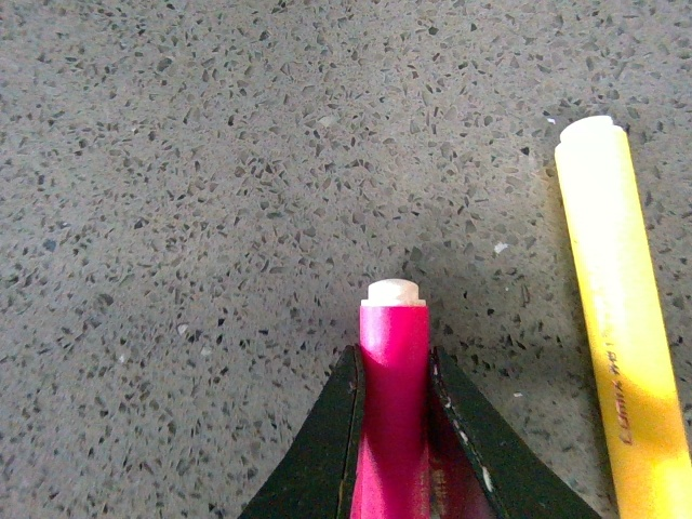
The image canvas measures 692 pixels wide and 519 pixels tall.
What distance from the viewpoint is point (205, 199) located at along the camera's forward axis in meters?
0.119

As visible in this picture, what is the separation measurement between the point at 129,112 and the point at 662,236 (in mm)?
146

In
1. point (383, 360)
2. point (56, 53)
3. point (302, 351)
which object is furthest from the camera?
point (56, 53)

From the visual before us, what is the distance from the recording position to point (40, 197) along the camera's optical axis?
12.5 centimetres

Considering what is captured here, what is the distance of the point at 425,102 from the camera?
0.376 ft

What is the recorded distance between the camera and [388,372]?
0.087 metres

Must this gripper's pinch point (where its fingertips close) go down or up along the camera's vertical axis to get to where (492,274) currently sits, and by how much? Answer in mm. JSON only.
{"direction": "up", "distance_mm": 20}

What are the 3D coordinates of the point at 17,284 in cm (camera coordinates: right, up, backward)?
(-9.4, -0.6, -12.2)

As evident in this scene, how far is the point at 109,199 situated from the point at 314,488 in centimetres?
10.2

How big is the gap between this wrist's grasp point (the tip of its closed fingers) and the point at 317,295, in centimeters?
2.4

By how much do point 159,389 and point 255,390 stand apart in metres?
0.027

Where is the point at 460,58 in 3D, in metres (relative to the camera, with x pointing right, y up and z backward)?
(0.031, 0.055, -0.115)

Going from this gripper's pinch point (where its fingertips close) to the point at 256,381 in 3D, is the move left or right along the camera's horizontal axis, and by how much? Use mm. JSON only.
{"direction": "left", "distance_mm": 31}

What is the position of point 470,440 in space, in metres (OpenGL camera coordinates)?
(0.020, -0.028, -0.068)

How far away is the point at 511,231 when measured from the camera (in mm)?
108

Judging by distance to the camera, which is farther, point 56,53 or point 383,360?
point 56,53

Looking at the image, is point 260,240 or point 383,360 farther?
point 260,240

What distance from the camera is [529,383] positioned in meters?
0.104

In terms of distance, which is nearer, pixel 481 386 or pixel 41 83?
pixel 481 386

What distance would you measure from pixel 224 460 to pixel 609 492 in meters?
0.093

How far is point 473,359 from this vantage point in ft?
0.348

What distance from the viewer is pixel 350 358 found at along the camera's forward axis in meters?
0.092

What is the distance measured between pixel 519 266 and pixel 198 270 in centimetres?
8.4

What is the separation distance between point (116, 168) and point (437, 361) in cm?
10.3

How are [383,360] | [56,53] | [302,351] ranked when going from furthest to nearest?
[56,53]
[302,351]
[383,360]

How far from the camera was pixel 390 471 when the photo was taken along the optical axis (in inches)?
3.38

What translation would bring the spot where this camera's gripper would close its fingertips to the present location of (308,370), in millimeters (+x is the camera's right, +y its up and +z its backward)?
(-17, -4, -9)
